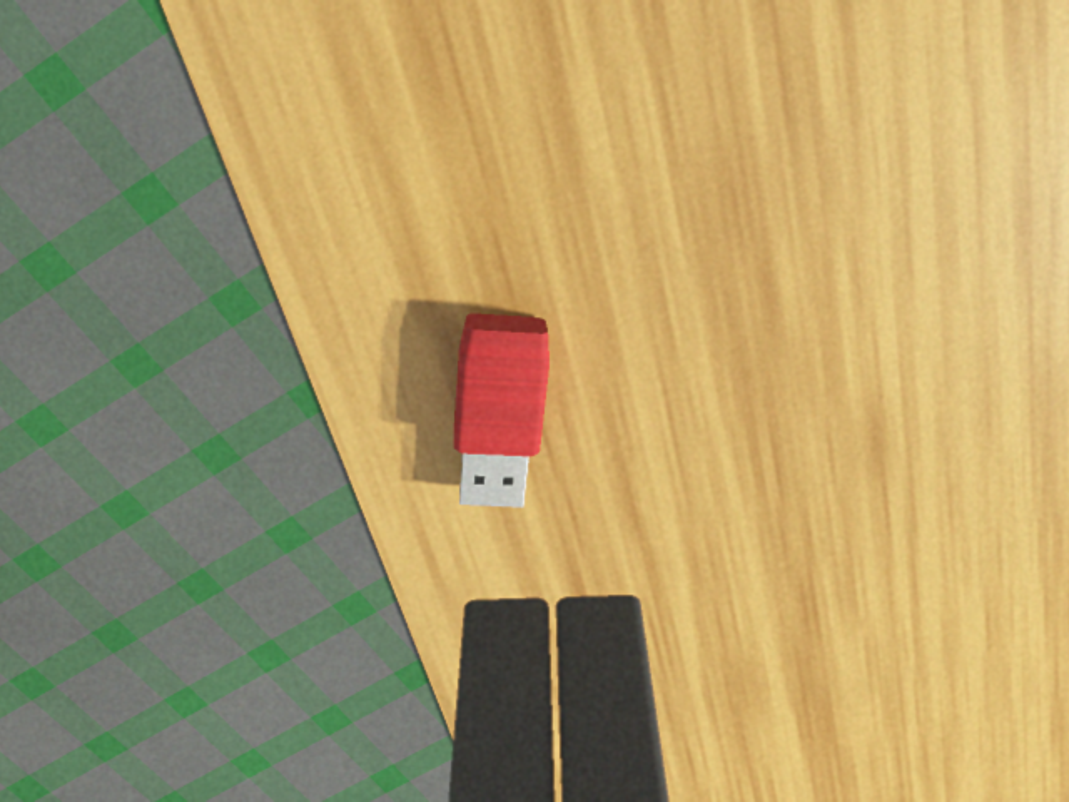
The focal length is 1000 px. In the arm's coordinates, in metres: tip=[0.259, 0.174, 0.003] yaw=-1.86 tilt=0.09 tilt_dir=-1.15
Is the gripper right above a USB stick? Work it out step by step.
USB stick: at (500, 405)
Spot straight below the gripper: (521, 423)
Error right in the picture ~ -0.003 m
Error up in the picture ~ 0.003 m
Picture right, in the arm's axes = (cos(yaw), sin(yaw)) = (cos(-1.86), sin(-1.86)) = (-0.285, -0.958)
Picture up, in the arm's axes = (-sin(yaw), cos(yaw)) = (0.958, -0.285)
Move = error right * picture right + error up * picture up = -0.003 * (-0.285, -0.958) + 0.003 * (0.958, -0.285) = (0.004, 0.002) m
Goal = tip + move = (0.259, 0.174) + (0.004, 0.002) = (0.263, 0.176) m
Length of the move = sqrt(0.004**2 + 0.002**2) = 0.004 m
Lined up (within 0.02 m)? 0.004 < 0.02, so yes
